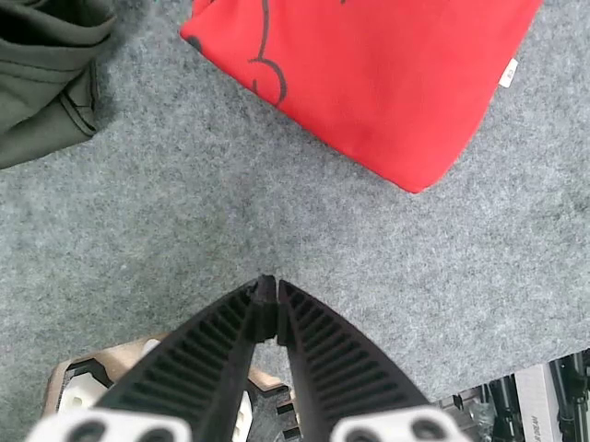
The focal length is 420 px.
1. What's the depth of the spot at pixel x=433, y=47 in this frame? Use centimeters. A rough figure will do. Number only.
20
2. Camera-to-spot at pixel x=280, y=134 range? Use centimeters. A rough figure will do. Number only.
23
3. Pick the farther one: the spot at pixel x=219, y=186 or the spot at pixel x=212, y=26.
spot at pixel x=219, y=186
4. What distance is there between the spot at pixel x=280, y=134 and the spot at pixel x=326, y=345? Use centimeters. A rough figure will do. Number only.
15
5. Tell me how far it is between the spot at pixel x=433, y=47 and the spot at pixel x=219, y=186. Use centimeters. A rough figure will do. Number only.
13
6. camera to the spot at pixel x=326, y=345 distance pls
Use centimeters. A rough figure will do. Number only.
10
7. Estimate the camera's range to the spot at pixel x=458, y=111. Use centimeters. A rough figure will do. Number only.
21
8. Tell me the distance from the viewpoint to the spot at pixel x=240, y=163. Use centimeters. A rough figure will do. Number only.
23
